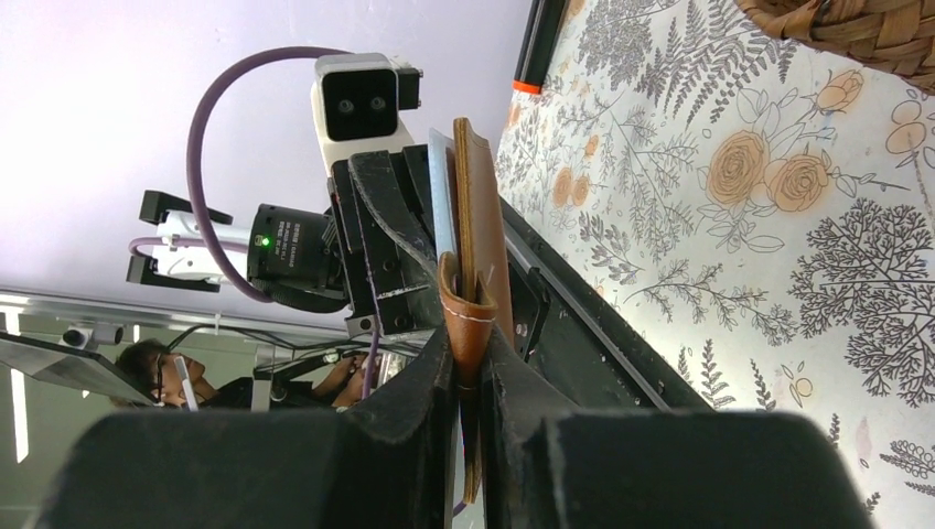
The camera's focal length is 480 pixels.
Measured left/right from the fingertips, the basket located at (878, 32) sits 11 centimetres right.
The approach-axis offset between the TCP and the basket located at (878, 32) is 5 centimetres.
